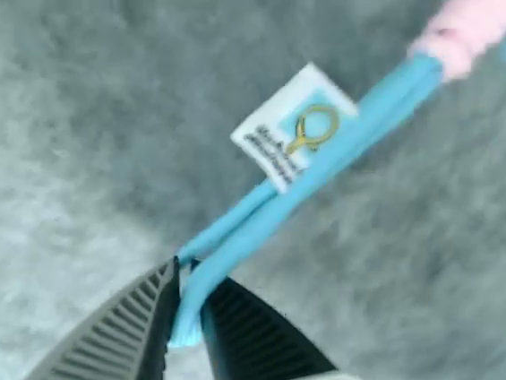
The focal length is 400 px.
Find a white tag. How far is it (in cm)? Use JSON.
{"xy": [305, 112], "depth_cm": 11.0}
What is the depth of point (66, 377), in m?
0.08
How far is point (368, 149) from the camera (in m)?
0.12
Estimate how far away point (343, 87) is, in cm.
11.1
